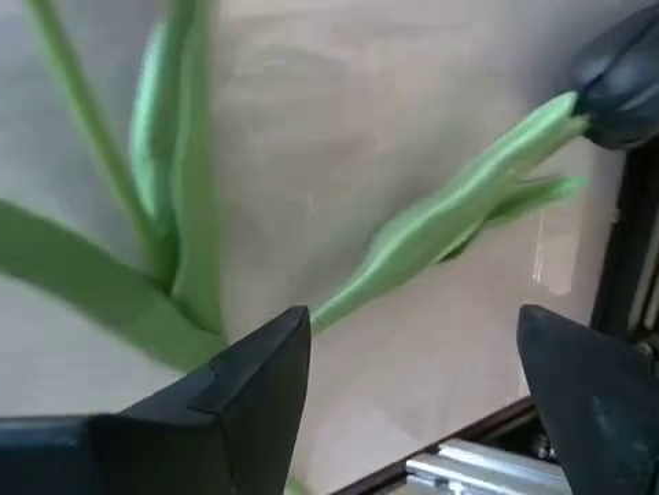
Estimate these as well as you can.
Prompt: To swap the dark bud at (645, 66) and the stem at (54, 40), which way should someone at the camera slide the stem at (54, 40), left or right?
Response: Right

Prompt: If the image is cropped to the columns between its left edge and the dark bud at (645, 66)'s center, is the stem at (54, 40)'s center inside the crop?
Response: Yes

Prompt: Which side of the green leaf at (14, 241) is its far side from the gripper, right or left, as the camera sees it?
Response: Left

